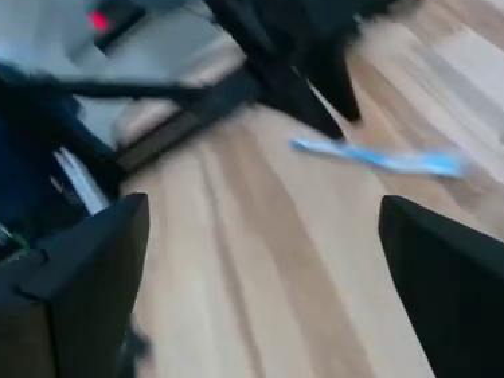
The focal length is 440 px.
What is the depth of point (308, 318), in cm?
39.7
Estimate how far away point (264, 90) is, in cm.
31.4
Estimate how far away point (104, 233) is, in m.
0.08
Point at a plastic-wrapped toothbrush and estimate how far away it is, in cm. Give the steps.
Position in the image: (440, 163)
Opposite edges: (312, 152), (462, 165)
Apparent span = sqrt((462 - 312)^2 + (165 - 152)^2) = 151 px
True span ≈ 15.4 cm
Depth = focal length * true span / apparent span = 440 * 15.4 / 151 = 44.9 cm
